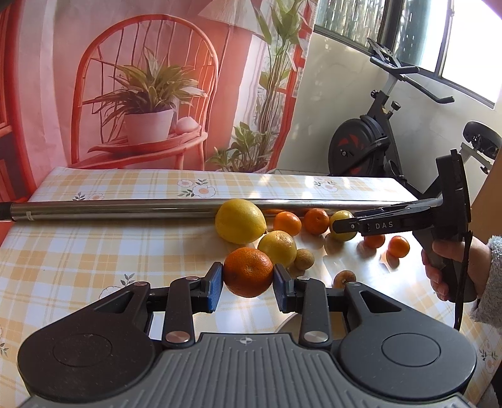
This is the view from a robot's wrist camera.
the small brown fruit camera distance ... 27.1 centimetres
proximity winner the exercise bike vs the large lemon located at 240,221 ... The large lemon
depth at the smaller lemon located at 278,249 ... 25.5 centimetres
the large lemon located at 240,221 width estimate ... 5.8 centimetres
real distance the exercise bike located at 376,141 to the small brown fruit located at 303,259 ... 108.8 centimetres
